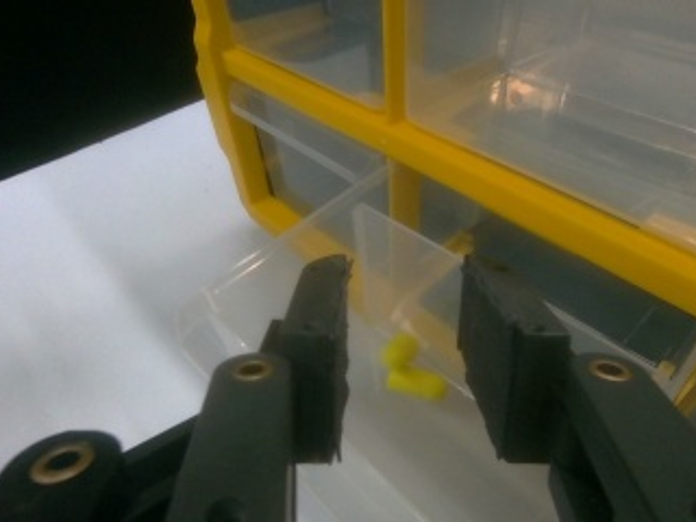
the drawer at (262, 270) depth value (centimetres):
15.8
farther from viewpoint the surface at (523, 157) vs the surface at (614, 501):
surface at (523, 157)
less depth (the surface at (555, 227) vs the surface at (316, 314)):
surface at (316, 314)
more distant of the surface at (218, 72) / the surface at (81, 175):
surface at (81, 175)
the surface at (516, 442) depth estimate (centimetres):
8.0
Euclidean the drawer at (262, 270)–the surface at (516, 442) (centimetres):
10.0
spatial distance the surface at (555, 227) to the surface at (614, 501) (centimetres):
9.8
